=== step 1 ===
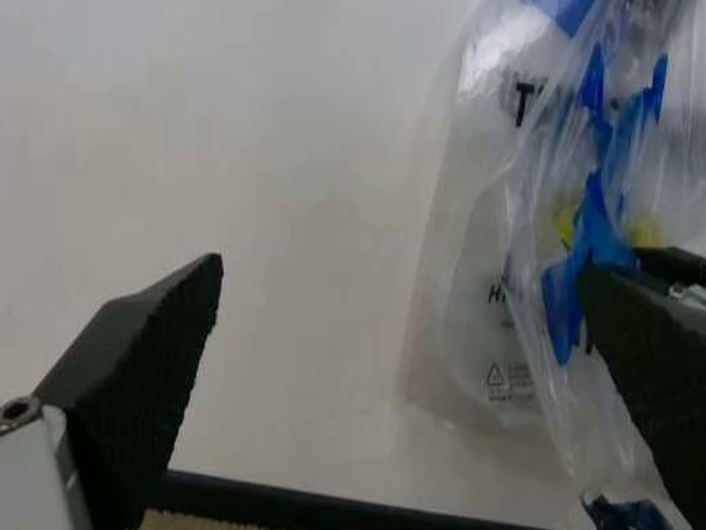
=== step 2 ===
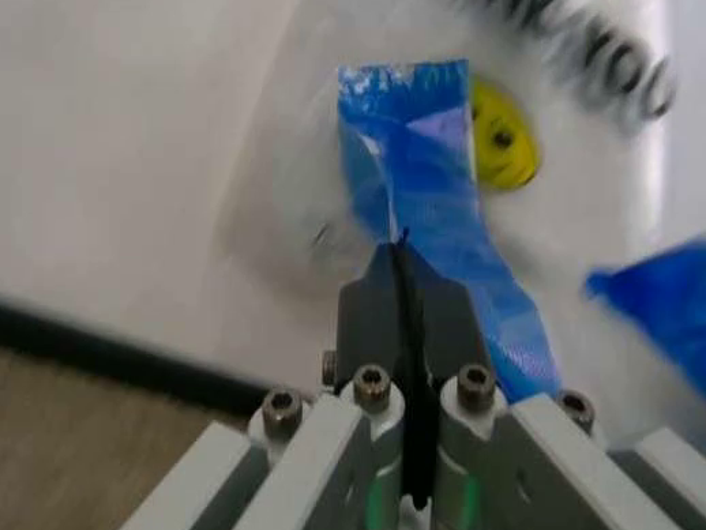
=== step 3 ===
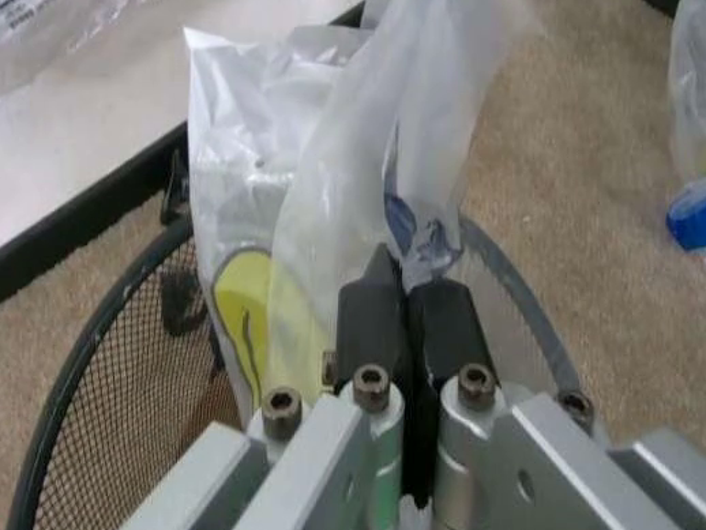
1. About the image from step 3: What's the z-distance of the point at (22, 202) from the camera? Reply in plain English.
The depth of the point at (22, 202) is 50.9 cm.
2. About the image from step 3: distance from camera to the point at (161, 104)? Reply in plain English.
The point at (161, 104) is at a depth of 55.0 cm.
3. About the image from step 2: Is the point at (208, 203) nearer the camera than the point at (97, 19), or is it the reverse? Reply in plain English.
From the camera's viewpoint, the closer of the point at (208, 203) and the point at (97, 19) is the point at (97, 19).
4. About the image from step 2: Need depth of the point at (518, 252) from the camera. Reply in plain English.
The point at (518, 252) has a depth from the camera of 45.1 cm.
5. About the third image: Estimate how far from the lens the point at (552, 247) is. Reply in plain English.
The distance from the camera to the point at (552, 247) comes out to 49.3 cm.
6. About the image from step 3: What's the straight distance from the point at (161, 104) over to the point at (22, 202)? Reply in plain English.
The distance separating the point at (161, 104) and the point at (22, 202) is roughly 17.6 cm.
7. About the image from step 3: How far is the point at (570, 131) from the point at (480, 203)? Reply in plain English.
The estimated distance from the point at (480, 203) to the point at (570, 131) is 13.6 cm.
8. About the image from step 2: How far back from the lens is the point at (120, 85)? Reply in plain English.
The point at (120, 85) sits 38.9 cm from the camera.
